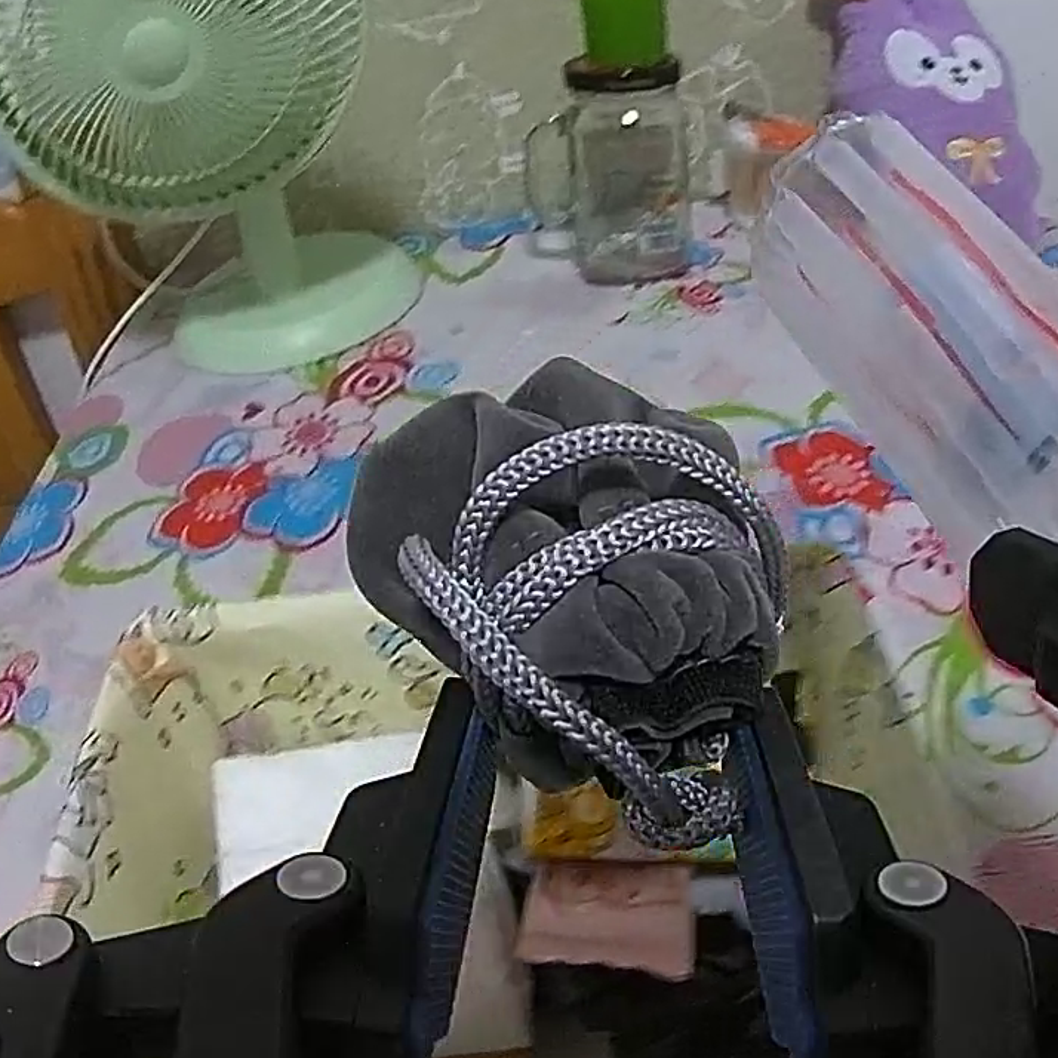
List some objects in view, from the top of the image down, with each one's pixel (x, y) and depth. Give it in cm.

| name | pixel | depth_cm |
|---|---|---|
| glass mason jar | [609, 169] | 53.4 |
| white cloth | [273, 808] | 21.2 |
| pink packet | [575, 912] | 20.0 |

